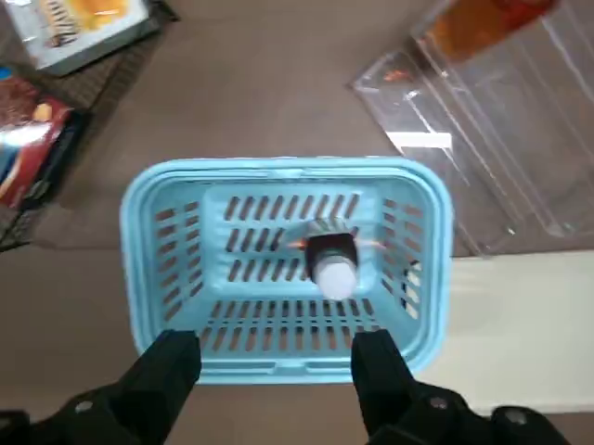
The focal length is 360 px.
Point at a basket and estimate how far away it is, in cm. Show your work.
Location: (153, 278)
Endpoints: (125, 272), (450, 269)
Apparent span = √((450 − 125)² + (272 − 269)²) = 325 px
Physical span ≈ 32.2 cm
Depth = focal length × physical span / apparent span = 360 × 32.2 / 325 = 35.7 cm
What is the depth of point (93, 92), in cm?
49.3
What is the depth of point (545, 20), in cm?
47.7
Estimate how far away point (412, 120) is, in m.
0.50
